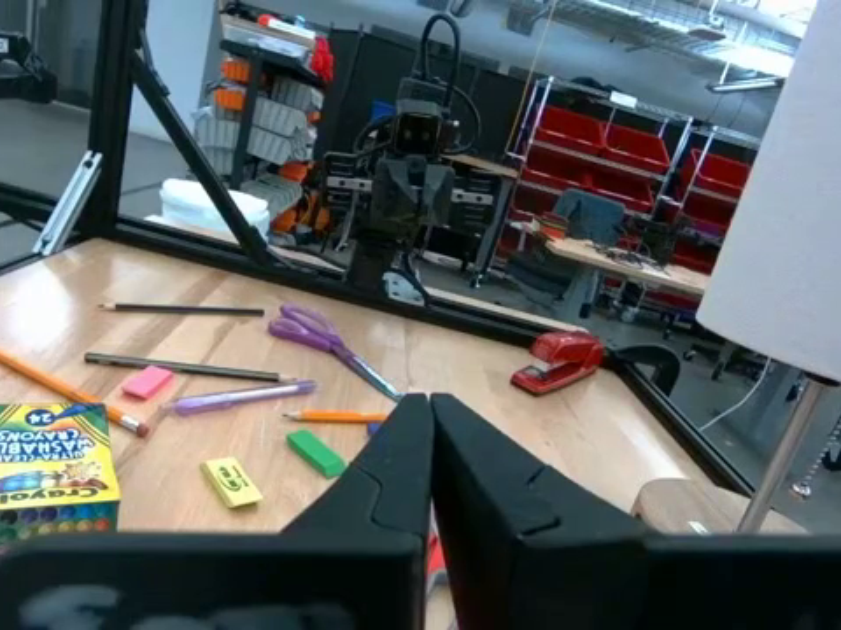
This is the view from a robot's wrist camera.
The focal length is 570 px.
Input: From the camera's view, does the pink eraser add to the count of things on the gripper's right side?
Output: no
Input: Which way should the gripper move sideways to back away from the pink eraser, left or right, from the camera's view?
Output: right
